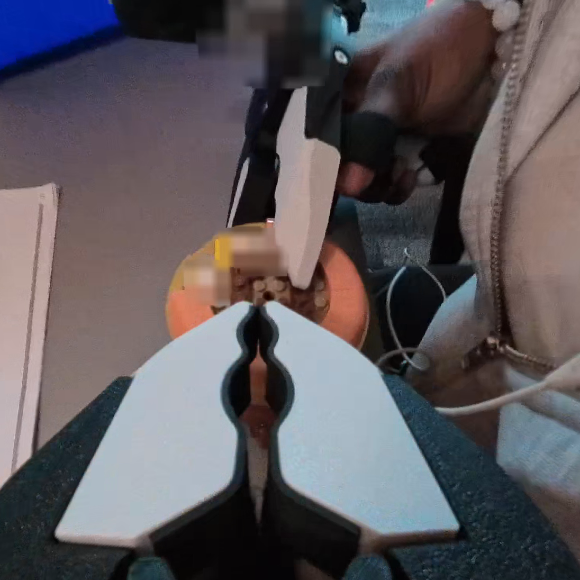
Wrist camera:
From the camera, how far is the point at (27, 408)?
20.0 centimetres
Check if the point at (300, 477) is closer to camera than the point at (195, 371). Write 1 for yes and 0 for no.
1
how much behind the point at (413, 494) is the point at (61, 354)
15.0 centimetres
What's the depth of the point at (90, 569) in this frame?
5.4 centimetres
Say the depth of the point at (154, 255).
25.8 centimetres
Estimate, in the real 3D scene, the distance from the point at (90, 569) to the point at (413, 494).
5.0 centimetres
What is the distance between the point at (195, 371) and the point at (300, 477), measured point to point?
3.7 centimetres
